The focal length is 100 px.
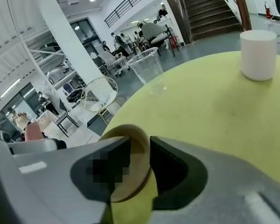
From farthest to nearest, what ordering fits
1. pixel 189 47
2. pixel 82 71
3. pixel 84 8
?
pixel 84 8, pixel 189 47, pixel 82 71

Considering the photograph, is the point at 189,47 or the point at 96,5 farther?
the point at 96,5

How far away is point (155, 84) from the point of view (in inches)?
10.64

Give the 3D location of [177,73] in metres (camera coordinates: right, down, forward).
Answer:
(0.133, -0.128, 0.307)

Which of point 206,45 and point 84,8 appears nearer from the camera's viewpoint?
point 206,45

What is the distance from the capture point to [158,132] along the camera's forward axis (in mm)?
202

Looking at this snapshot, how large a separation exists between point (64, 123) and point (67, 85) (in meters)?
1.467

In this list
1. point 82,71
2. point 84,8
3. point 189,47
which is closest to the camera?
point 82,71

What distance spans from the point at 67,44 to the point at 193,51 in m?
2.093

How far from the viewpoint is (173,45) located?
6.325 feet

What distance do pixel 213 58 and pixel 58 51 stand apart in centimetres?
185.5

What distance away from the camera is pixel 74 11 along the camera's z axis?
10.951ft

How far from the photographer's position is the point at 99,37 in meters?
5.156

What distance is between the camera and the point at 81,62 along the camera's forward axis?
118.4 cm

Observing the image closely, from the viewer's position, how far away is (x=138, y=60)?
21.3 centimetres

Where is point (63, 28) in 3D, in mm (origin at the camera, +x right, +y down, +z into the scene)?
(-1131, -1123, 846)

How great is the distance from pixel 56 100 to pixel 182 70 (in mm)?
5160

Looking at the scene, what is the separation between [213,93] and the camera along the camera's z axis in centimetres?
18.4

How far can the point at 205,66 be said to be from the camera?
0.821 feet

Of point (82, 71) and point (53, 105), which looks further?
point (53, 105)

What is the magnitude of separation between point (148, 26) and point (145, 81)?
1.674m

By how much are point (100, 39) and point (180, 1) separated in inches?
219.69

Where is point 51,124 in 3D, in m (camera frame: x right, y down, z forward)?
(-2.729, 0.528, 2.500)
